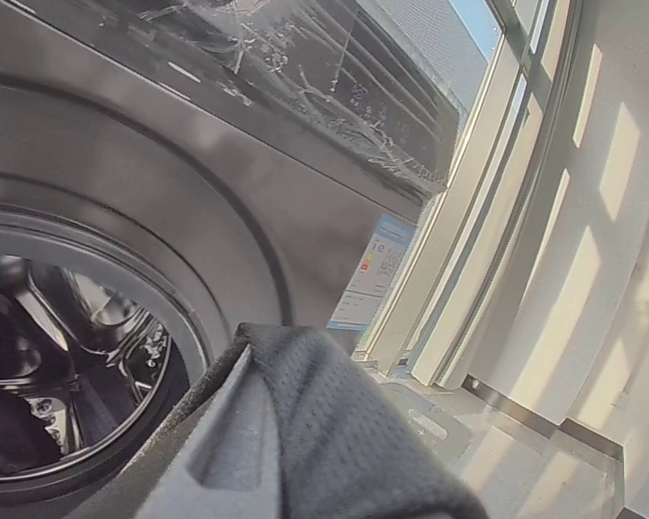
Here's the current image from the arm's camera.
Measured point to point, the surface at [601, 136] and the surface at [456, 87] are 1.05 m apart.
From the camera, the surface at [505, 373] is more distant than the surface at [419, 404] by 1.27 m.
The surface at [456, 87] sits 1.82 m from the camera.
